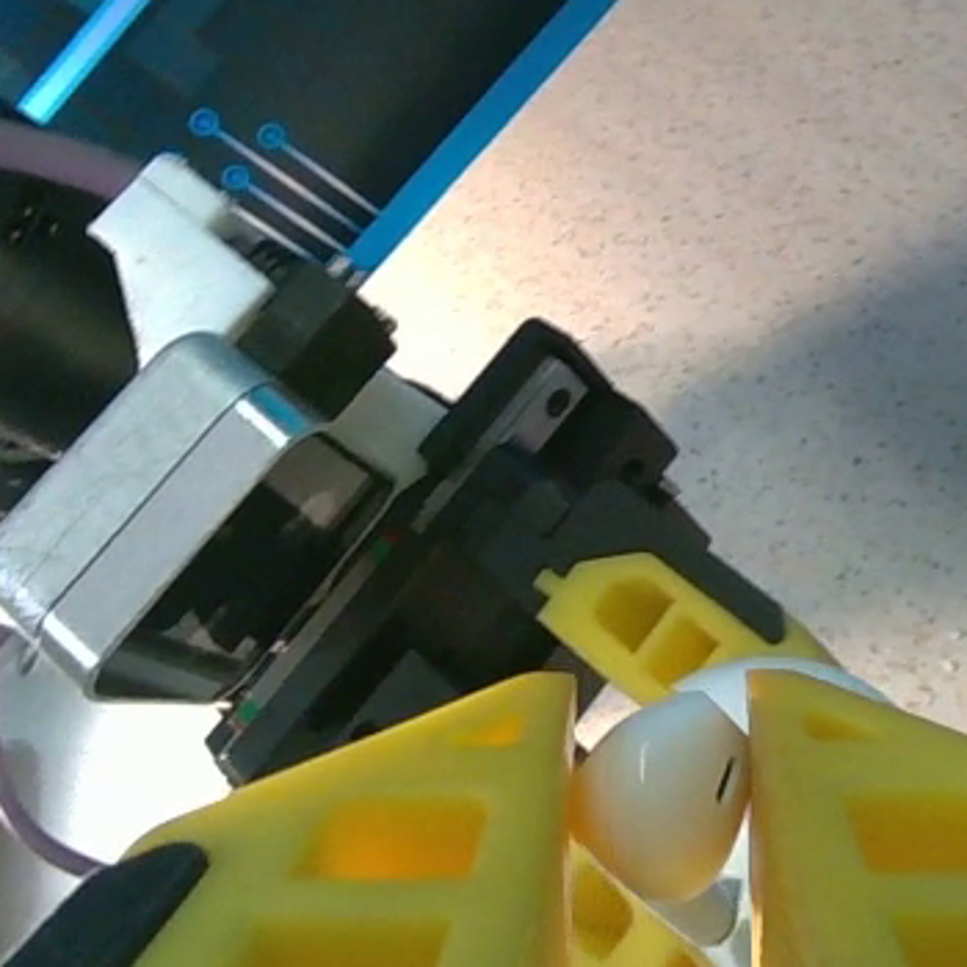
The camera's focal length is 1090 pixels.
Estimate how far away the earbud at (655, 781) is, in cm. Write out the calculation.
Real size ≈ 1.3 cm
Endpoints: (608, 734), (727, 853)
Size in the image = √((727 − 608)² + (853 − 734)²) = 168 px
Distance = focal length × real size / size in the image = 1090 × 1.3 / 168 = 8.4 cm
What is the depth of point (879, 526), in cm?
41.6
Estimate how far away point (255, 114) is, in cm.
70.6
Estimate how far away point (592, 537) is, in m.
0.175
